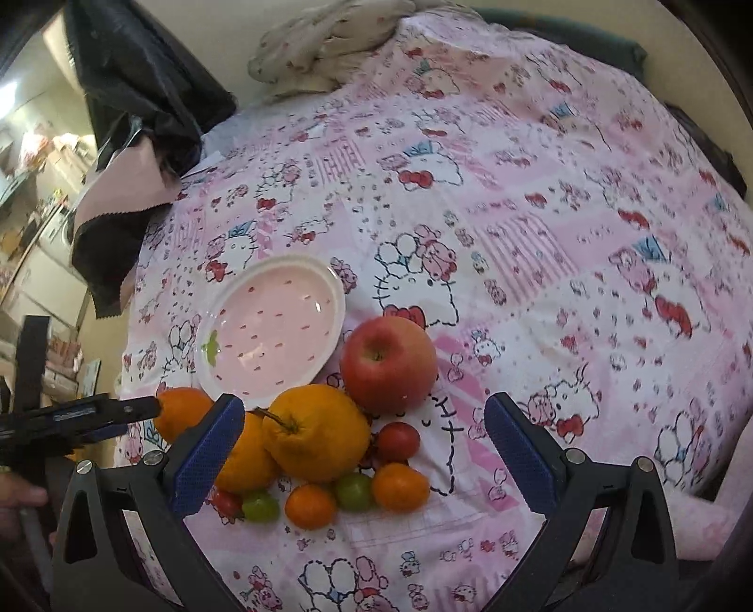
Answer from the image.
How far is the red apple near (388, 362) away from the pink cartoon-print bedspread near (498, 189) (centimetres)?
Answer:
about 27.4 cm
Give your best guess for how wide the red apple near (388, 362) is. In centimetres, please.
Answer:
about 7.5 cm
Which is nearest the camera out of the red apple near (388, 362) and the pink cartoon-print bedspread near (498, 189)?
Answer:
the red apple
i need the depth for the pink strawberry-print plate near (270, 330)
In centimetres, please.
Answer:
about 33.2 cm
